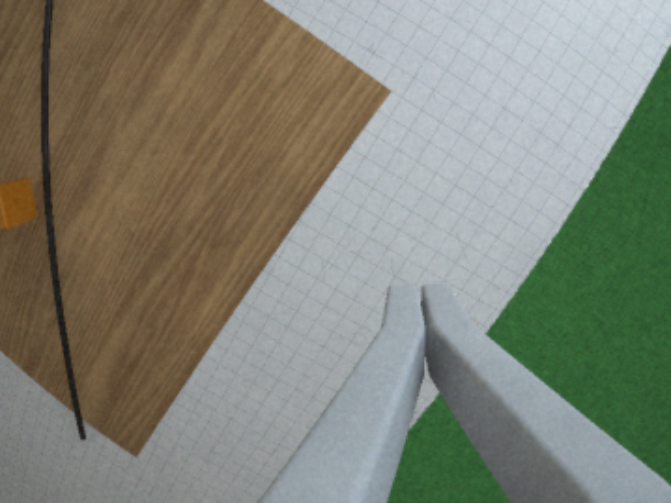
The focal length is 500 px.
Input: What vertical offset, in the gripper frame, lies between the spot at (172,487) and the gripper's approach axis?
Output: 277mm down
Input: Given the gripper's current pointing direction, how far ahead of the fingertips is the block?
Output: about 158mm
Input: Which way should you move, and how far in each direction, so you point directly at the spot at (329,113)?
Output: 39mm left / 44mm up
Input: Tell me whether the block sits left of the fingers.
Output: yep
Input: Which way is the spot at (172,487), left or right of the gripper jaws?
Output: left
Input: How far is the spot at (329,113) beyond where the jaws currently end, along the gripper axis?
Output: about 192mm
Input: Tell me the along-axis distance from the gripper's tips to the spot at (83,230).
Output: about 197mm
